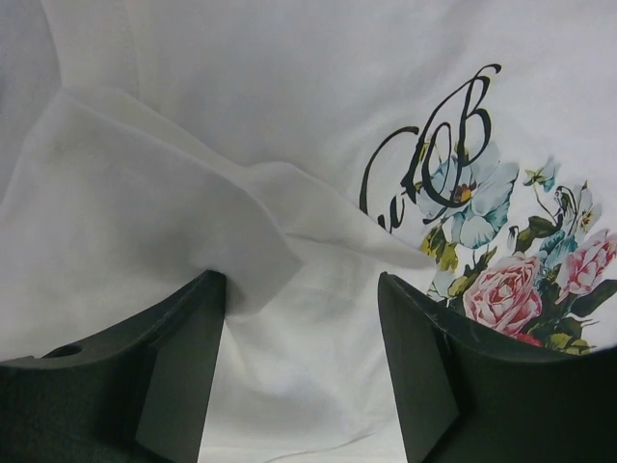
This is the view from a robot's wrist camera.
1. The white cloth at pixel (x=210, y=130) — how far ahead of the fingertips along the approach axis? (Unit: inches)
1.1 inches ahead.
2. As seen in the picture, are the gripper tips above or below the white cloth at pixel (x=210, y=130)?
The gripper tips appear below the white cloth at pixel (x=210, y=130) in the picture.
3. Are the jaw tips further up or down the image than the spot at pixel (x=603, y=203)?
In the image, the jaw tips appear further down.
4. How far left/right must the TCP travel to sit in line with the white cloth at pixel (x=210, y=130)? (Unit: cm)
Roughly 3.0 centimetres left for the white cloth at pixel (x=210, y=130).
